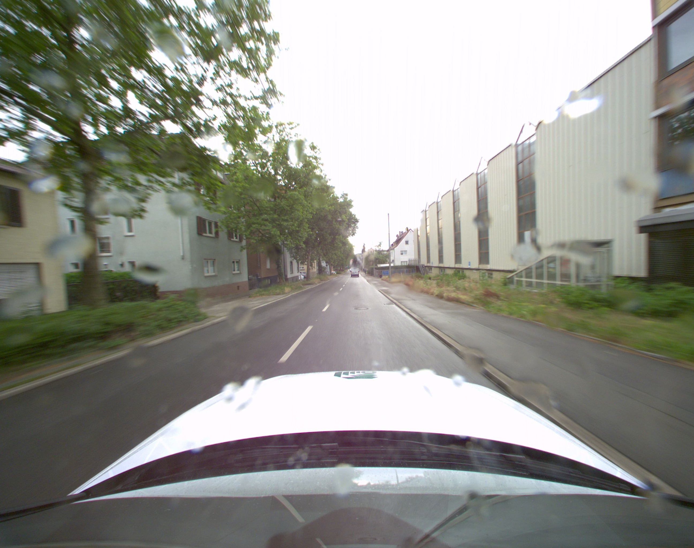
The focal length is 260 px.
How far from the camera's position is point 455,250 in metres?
30.1

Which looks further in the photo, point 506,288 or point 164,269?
point 164,269

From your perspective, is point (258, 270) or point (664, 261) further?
point (258, 270)

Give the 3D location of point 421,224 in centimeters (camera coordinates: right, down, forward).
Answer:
(1186, -809, 4416)

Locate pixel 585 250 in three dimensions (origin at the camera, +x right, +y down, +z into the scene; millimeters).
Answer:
(9225, -874, 10247)

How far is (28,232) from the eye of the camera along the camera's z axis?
9.58 m

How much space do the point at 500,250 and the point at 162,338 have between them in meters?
22.1

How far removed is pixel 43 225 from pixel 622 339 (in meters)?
17.9

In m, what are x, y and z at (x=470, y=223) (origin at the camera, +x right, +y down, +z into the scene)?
(11.74, -4.82, 25.83)

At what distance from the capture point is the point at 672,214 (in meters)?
8.87

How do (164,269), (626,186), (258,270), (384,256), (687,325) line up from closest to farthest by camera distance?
1. (687,325)
2. (626,186)
3. (164,269)
4. (258,270)
5. (384,256)

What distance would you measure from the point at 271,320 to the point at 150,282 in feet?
37.3

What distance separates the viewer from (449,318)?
25.2 ft

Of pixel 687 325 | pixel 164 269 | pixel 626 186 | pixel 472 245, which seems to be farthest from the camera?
pixel 472 245

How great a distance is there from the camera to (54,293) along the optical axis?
10.3m

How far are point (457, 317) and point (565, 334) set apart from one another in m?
2.78

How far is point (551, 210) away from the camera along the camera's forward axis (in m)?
15.1

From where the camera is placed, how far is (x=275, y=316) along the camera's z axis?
9396 millimetres

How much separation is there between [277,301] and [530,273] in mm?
13221

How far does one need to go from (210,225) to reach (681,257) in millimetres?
26521

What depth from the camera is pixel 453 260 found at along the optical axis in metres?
30.5

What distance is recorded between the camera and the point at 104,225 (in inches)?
717

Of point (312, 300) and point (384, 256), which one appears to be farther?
point (384, 256)
